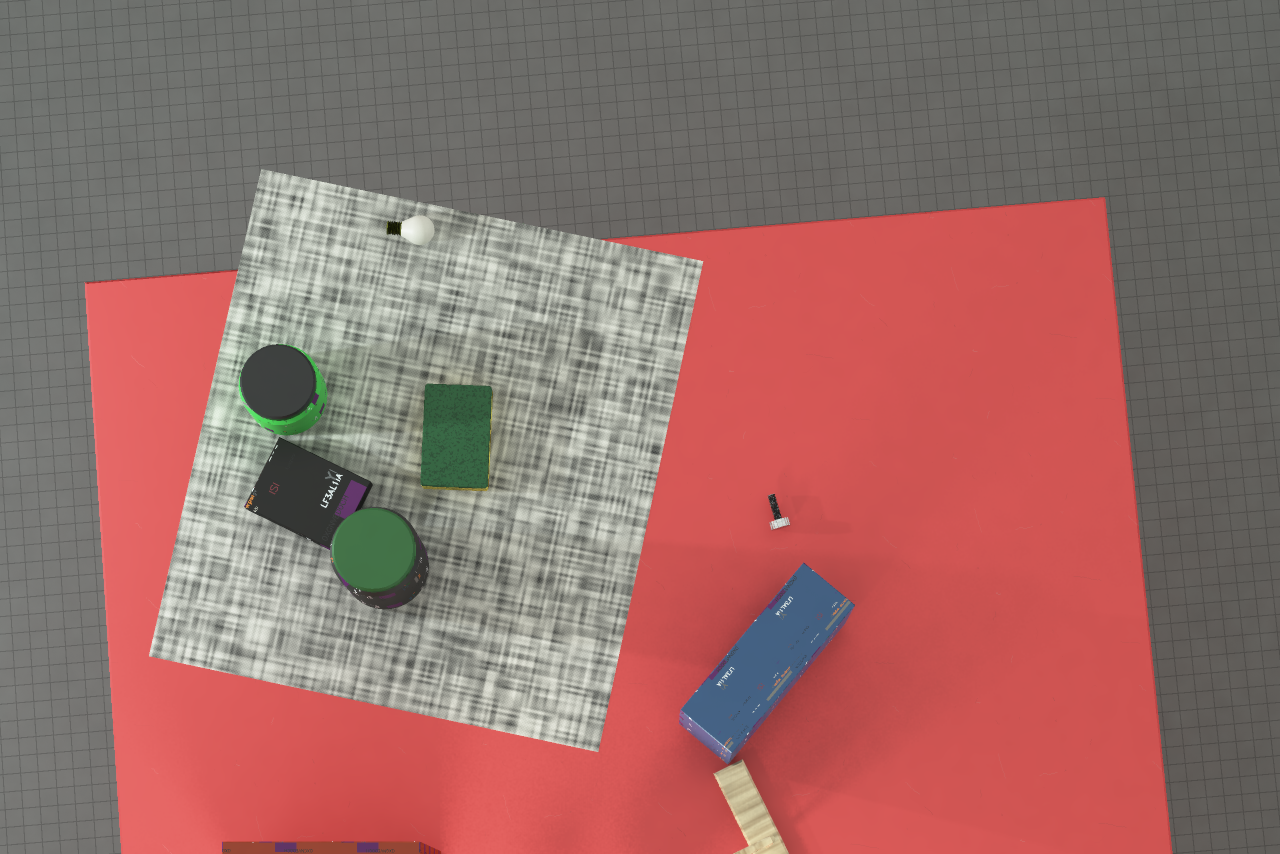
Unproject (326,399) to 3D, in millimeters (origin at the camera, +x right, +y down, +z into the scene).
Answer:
(-294, -26, 3535)

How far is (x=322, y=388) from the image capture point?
137.50 inches

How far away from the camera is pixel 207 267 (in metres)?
4.378

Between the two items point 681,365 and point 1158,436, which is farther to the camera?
point 1158,436

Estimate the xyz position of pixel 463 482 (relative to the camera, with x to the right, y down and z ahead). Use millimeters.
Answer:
(-164, 52, 3509)

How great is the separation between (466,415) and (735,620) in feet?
1.036

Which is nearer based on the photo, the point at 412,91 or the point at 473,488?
the point at 473,488

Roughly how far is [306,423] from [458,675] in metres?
0.274

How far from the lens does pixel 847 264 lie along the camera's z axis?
356.3 cm

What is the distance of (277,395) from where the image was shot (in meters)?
3.452

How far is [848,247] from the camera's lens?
3565mm

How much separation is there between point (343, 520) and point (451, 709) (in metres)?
0.228

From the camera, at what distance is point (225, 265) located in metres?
4.378

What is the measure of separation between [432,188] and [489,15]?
0.711ft

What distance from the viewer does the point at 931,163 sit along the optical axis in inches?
172.83

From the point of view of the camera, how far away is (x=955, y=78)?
173.37 inches

